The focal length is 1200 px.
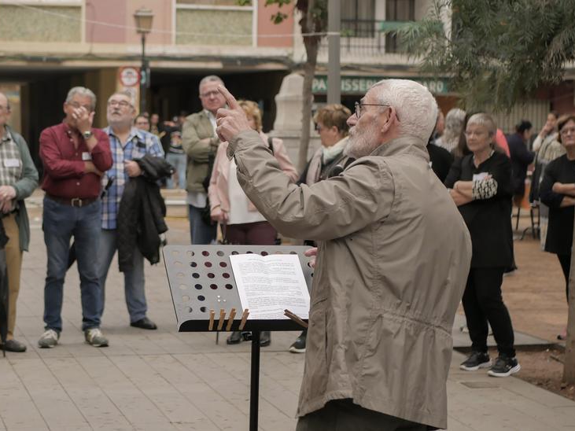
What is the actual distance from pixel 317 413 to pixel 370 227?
675mm

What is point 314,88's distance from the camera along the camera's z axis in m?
31.1

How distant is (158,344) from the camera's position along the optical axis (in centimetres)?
931

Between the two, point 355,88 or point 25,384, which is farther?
point 355,88

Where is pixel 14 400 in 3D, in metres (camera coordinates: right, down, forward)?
(-1.65, 1.12, 7.20)

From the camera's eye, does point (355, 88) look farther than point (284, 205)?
Yes

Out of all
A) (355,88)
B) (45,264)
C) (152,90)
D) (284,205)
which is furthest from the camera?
(152,90)

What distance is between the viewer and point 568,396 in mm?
7692

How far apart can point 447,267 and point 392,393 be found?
1.53 ft

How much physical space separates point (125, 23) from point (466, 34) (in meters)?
24.2

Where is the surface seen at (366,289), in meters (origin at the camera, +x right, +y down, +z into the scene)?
(0.26, 0.24, 3.92)

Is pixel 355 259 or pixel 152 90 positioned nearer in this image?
pixel 355 259

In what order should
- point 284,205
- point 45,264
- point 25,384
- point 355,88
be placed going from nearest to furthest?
point 284,205
point 25,384
point 45,264
point 355,88

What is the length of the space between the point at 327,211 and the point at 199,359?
5.07 metres

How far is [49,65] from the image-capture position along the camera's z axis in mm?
30909

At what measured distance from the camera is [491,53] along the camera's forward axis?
7.99m

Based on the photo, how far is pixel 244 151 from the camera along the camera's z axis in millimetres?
3892

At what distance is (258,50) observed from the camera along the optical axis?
32.1m

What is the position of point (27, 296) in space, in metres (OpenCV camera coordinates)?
(-2.61, 0.81, 11.95)

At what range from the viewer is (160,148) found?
33.3 feet

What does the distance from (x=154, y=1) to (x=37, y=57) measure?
11.4 feet

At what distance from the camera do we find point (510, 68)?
784cm

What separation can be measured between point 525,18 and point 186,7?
2489 cm
